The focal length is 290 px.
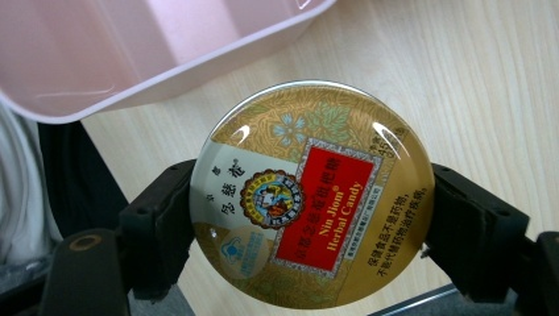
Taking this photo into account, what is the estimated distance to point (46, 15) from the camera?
0.22m

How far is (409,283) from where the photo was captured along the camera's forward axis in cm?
29.9

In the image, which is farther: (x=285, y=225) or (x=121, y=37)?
(x=121, y=37)

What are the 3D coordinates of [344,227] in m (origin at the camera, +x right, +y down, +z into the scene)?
(0.017, 0.018, 0.073)

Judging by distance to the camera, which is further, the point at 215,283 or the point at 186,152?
the point at 215,283

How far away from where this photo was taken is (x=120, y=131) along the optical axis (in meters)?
0.25

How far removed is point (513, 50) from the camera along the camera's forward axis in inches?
9.87

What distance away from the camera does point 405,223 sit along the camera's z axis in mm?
73

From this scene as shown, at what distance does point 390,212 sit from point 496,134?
0.872 feet

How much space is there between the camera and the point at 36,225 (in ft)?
0.99

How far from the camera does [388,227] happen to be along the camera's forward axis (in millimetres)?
73

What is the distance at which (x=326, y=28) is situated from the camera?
0.24 m

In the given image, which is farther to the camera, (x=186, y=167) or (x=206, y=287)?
(x=206, y=287)

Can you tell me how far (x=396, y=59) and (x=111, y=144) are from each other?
0.850ft

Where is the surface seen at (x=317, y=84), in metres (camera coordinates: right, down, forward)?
(0.009, -0.017, 0.066)

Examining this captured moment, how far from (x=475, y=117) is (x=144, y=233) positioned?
297 millimetres

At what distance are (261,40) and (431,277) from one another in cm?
30.0
